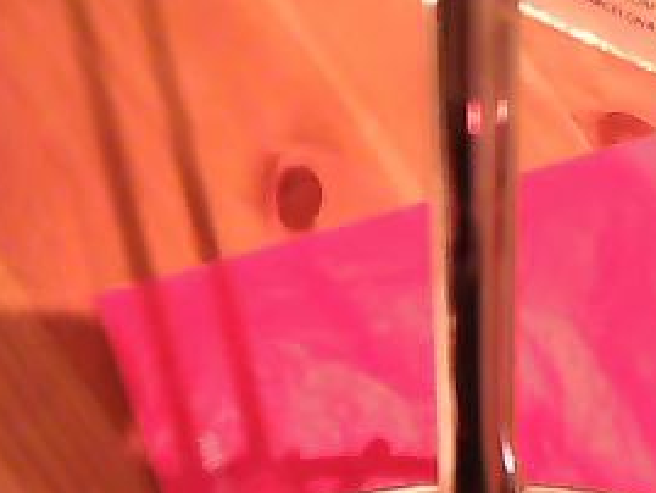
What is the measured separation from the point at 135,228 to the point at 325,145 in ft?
0.17

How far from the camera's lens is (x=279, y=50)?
284mm

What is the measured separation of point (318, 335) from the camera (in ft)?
0.86

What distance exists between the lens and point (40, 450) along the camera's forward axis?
0.812ft

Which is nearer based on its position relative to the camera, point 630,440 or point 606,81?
point 630,440

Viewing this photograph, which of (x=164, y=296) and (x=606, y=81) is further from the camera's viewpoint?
(x=606, y=81)

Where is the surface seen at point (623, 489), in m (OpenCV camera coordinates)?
(0.072, 0.060, 0.262)

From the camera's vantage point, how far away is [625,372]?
10.69 inches

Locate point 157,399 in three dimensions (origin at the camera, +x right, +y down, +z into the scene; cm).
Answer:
(-3.8, 3.4, 25.3)

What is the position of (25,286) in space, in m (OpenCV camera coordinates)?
(-0.067, 0.009, 0.257)

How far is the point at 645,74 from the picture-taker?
11.74 inches

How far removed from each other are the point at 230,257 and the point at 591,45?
115 mm

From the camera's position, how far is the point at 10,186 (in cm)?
26.4

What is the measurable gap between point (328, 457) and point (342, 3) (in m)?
0.12

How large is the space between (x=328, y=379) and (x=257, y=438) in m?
0.02

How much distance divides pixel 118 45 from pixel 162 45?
0.033 feet

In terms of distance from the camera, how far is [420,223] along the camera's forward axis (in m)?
0.28

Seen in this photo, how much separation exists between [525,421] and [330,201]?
0.07 meters

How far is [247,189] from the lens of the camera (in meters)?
0.27

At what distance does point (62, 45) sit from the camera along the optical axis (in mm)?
276
